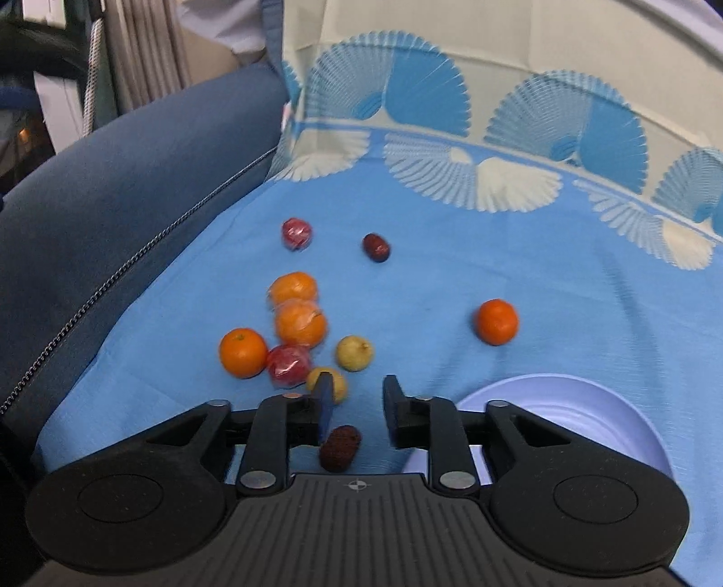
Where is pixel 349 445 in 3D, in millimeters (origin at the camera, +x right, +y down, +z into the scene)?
(-6, 87, 194)

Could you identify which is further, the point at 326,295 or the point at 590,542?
the point at 326,295

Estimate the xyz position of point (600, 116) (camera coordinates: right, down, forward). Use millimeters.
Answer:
(356, -277, 345)

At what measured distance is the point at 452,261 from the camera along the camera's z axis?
0.324 metres

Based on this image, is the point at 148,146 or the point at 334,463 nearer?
the point at 334,463

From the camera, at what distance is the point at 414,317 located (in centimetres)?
28.1

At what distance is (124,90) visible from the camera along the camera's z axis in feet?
1.781

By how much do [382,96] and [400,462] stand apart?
19.24 inches

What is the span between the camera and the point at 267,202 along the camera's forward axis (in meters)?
0.417

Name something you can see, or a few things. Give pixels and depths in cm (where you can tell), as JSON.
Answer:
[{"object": "lavender plate", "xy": [565, 420]}, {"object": "dark red fruit", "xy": [340, 447], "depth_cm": 19.2}, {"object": "blue cloth", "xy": [452, 271], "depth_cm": 31.4}, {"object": "red wrapped fruit", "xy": [289, 365], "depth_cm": 22.8}, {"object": "lone orange", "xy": [496, 322], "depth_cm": 24.9}, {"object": "dark red date", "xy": [376, 247], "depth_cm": 32.2}]

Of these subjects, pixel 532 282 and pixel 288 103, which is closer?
pixel 532 282

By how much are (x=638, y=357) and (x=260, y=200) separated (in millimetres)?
466

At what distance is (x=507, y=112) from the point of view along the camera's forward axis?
40.4 centimetres

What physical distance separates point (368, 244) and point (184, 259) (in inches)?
8.03

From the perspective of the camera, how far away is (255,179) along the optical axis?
1.506ft

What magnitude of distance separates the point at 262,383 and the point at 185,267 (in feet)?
0.582

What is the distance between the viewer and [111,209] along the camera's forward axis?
256 mm

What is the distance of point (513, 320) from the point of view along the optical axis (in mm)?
248
